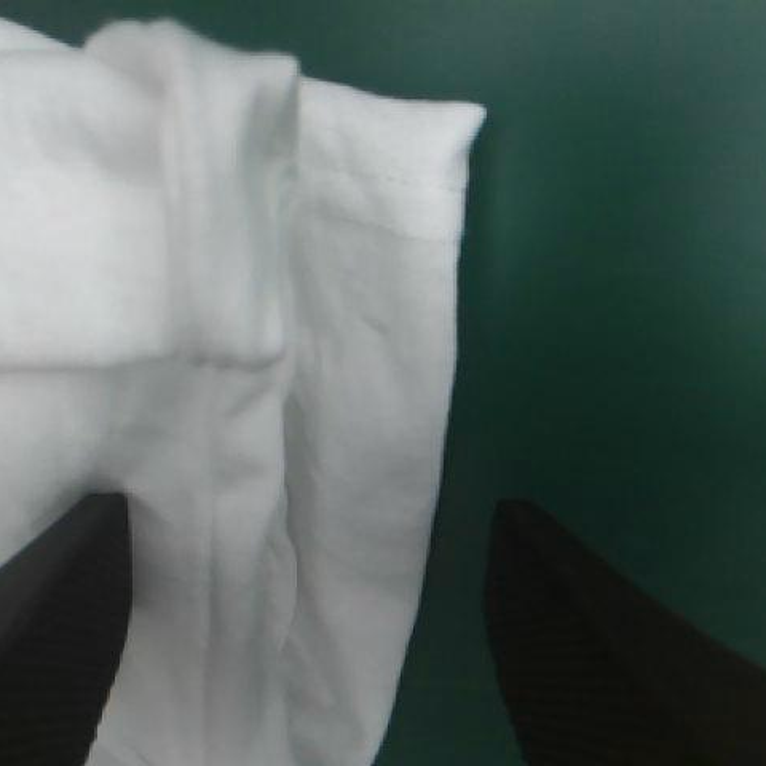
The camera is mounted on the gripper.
distance from fingertips to the T-shirt located at (31, 238)? Measure in millimeters. No need to be exact. Number only.
=> 62
